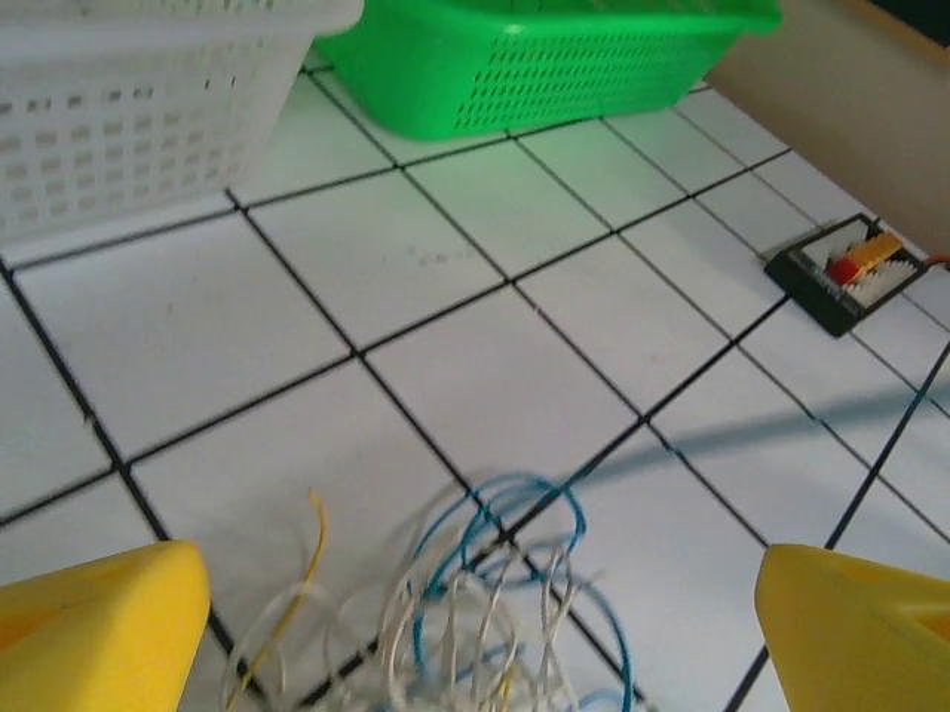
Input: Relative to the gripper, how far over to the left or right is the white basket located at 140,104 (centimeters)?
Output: It's 11.9cm left.
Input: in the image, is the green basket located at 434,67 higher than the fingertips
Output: Yes.
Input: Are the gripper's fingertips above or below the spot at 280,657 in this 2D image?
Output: The gripper's fingertips appear above the spot at 280,657 in the 2D image.
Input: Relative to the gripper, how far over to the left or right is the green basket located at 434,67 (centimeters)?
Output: It's 2.3cm left.
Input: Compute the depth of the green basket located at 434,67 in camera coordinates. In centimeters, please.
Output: Approximately 30.9cm.
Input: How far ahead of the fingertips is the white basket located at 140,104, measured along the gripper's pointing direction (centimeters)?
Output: 15.3cm ahead.
